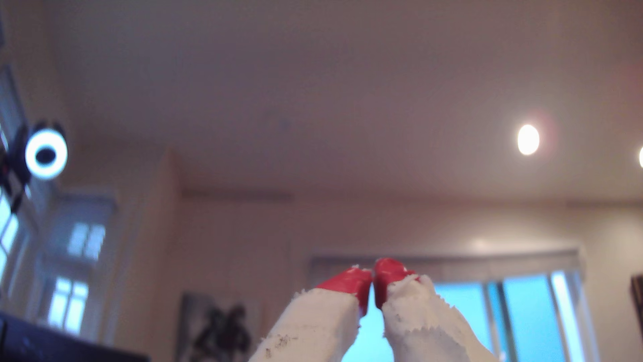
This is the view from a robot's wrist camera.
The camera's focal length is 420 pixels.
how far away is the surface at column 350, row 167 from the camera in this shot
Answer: About 222.5 centimetres from the camera.
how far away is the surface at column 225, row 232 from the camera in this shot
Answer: About 226.4 centimetres from the camera.
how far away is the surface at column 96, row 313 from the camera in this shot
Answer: About 147.5 centimetres from the camera.
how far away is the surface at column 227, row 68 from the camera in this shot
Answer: About 174.4 centimetres from the camera.
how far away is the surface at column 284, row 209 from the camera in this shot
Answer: About 238.5 centimetres from the camera.
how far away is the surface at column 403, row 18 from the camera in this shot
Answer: About 153.6 centimetres from the camera.
